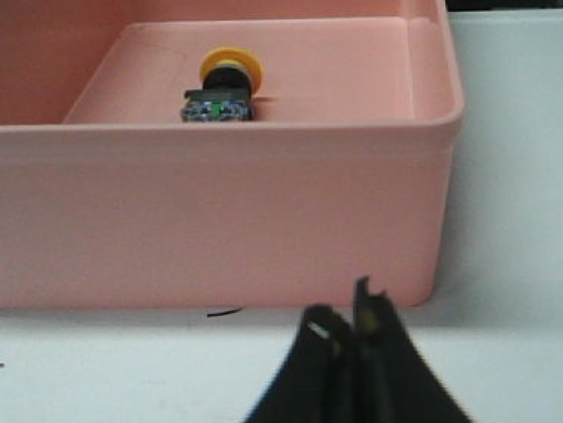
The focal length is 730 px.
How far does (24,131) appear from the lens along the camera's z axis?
0.272m

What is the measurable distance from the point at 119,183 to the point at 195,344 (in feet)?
0.262

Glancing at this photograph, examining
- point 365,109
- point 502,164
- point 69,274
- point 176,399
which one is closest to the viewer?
point 176,399

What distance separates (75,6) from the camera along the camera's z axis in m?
0.490

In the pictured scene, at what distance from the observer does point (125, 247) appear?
0.309 meters

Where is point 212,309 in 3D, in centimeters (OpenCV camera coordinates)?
(-3.1, 4.3, 33.4)

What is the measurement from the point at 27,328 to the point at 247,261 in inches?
4.15

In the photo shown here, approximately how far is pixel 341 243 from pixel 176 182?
70 millimetres

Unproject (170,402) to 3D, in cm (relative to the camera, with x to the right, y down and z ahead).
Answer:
(-4.3, 7.4, 29.9)

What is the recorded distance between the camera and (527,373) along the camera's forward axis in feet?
0.955

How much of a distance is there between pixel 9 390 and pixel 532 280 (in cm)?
22.6

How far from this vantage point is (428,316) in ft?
1.045

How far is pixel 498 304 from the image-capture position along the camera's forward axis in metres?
0.320

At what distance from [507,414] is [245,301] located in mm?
118

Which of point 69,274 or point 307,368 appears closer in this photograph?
point 307,368

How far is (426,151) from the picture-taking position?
25.9 cm

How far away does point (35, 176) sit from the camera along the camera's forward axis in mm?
286

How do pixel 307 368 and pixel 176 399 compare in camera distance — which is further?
pixel 176 399

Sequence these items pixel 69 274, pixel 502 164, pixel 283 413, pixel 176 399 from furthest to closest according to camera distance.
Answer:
1. pixel 502 164
2. pixel 69 274
3. pixel 176 399
4. pixel 283 413

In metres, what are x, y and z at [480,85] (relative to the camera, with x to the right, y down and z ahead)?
(0.130, -0.082, 0.467)

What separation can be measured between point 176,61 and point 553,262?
0.995 ft

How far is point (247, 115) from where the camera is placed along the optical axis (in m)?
0.415

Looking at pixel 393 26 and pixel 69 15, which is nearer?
pixel 69 15
